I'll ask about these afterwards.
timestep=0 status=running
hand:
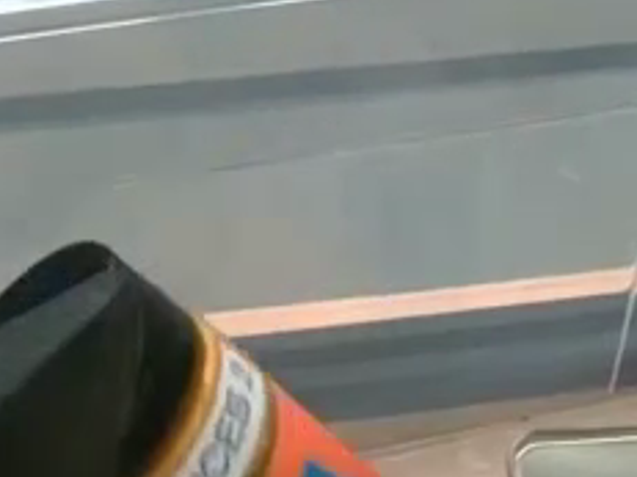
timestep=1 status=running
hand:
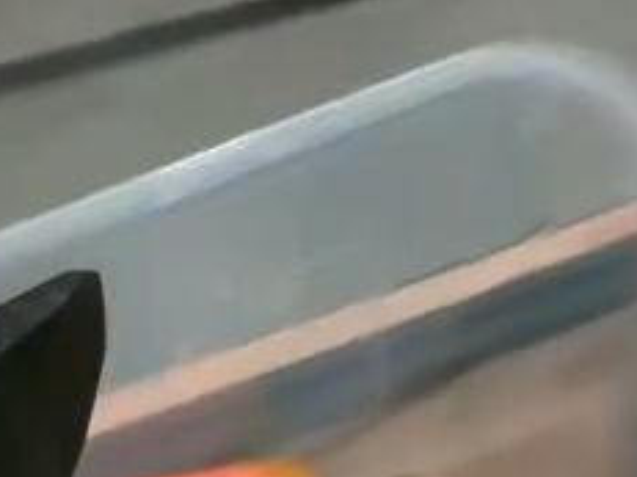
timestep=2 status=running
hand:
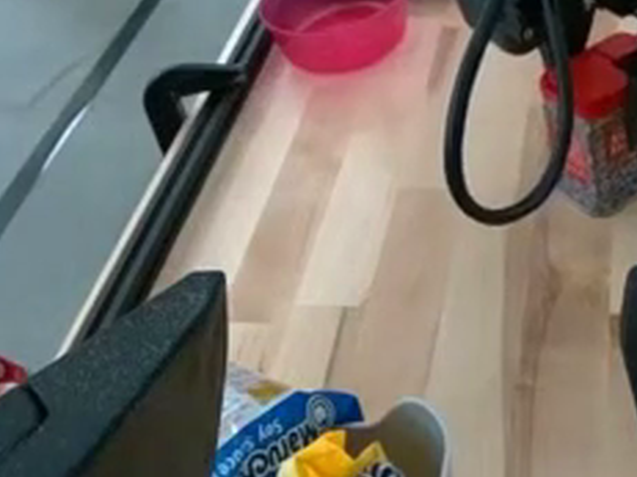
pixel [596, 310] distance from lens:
46.5 centimeters
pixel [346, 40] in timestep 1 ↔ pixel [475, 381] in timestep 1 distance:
134.5 centimeters
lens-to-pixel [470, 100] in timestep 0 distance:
17.7 centimeters
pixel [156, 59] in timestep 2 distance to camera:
235.4 centimeters
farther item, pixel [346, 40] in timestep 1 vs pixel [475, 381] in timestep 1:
pixel [346, 40] in timestep 1
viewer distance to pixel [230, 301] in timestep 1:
24.2 centimeters
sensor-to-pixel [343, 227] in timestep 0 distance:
20.4 centimeters
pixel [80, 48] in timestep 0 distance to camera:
15.9 centimeters
